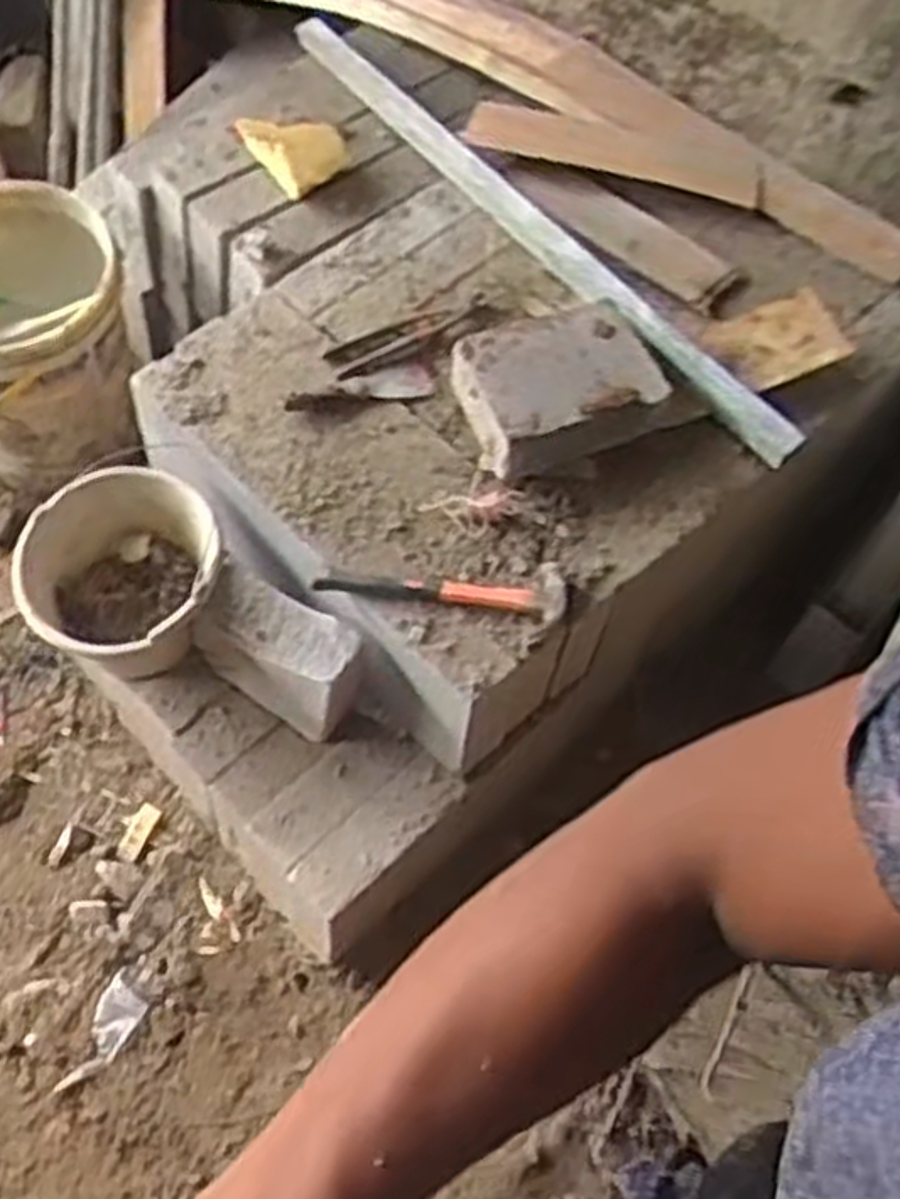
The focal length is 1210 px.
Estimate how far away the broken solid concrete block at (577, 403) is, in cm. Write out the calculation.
Opposite edges: (480, 467), (690, 392)
True span ≈ 25.5 cm
Span in the image = √((690 − 480)² + (467 − 392)²) = 223 px
Depth = focal length × true span ÷ span in the image = 1210 × 25.5 ÷ 223 = 138.4 cm
